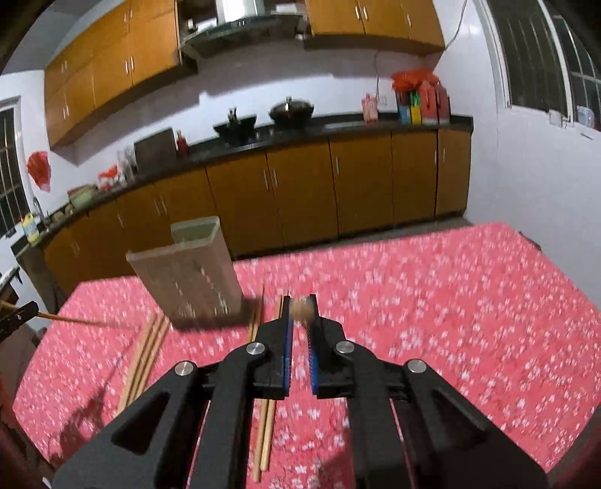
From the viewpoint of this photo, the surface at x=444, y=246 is 0.4 meters away.
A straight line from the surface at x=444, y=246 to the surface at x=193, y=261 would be 0.4 meters long.
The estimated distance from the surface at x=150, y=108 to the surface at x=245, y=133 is 1.0 meters.
